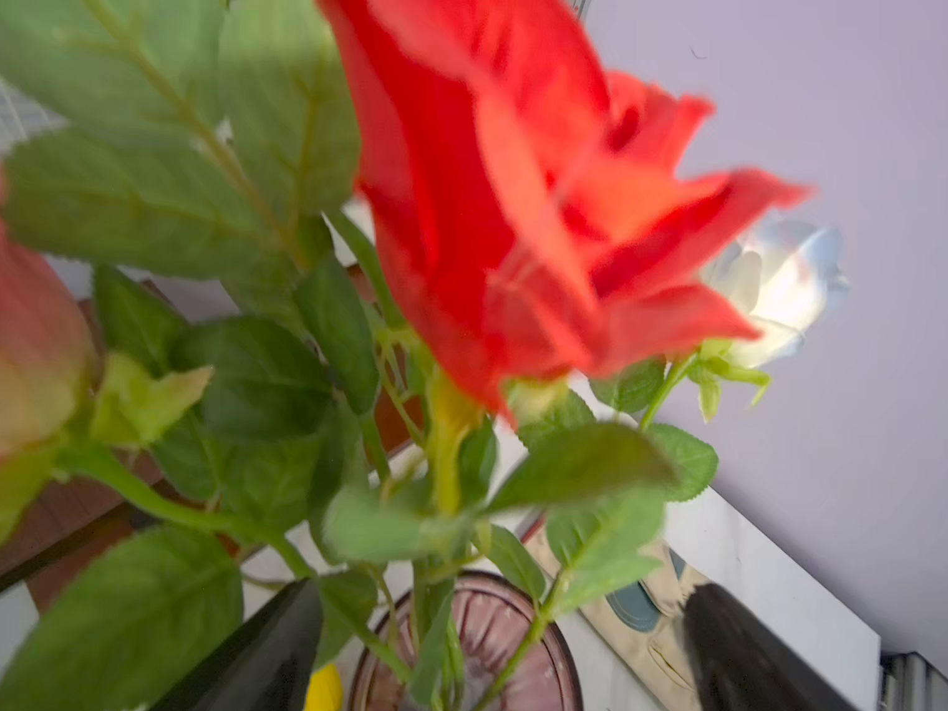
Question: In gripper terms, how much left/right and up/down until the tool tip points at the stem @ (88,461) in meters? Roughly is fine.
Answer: left: 0.08 / up: 0.04

